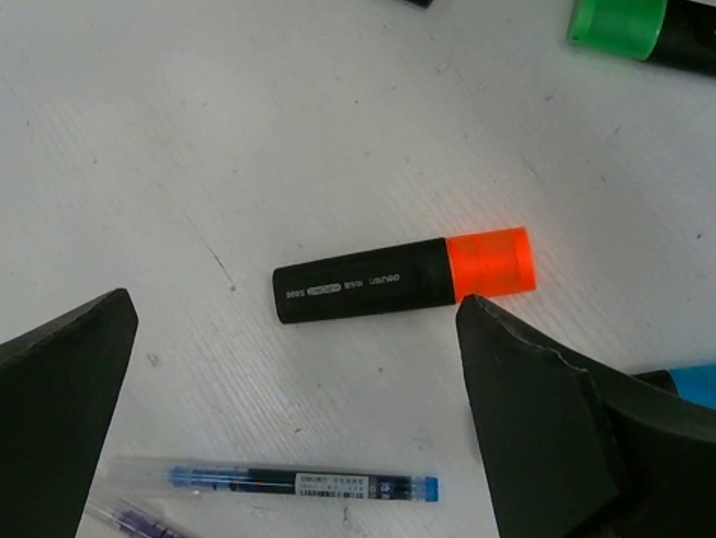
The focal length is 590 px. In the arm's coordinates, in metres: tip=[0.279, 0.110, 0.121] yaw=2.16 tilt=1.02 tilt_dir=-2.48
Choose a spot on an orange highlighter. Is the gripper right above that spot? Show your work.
Orange highlighter: at (431, 272)
Where the gripper would land: (331, 313)
Offset right in the picture ≈ 0.040 m
Offset up in the picture ≈ 0.017 m
Picture right, in the arm's axes = (cos(yaw), sin(yaw)) = (cos(2.16), sin(2.16)) = (-0.556, 0.831)
Picture up, in the arm's axes = (-sin(yaw), cos(yaw)) = (-0.831, -0.556)
Move = offset right × picture right + offset up × picture up = 0.040 × (-0.556, 0.831) + 0.017 × (-0.831, -0.556) = (-0.036, 0.024) m
Target = tip + move = (0.279, 0.110) + (-0.036, 0.024) = (0.243, 0.134) m
Distance to move = √((-0.036)² + 0.024²) = 0.043 m
Lined up (within 0.02 m)? 0.043 ≥ 0.02, so no
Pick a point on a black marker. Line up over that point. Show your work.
Black marker: at (632, 23)
Where the gripper would land: (331, 313)
Offset right in the picture ≈ 0.121 m
Offset up in the picture ≈ 0.114 m
Picture right, in the arm's axes = (cos(yaw), sin(yaw)) = (cos(2.16), sin(2.16)) = (-0.556, 0.831)
Picture up, in the arm's axes = (-sin(yaw), cos(yaw)) = (-0.831, -0.556)
Move = offset right × picture right + offset up × picture up = 0.121 × (-0.556, 0.831) + 0.114 × (-0.831, -0.556) = (-0.162, 0.037) m
Target = tip + move = (0.279, 0.110) + (-0.162, 0.037) = (0.117, 0.147) m
Distance to move = √((-0.162)² + 0.037²) = 0.166 m
Already lined up (within 0.02 m)? 0.166 ≥ 0.02, so no
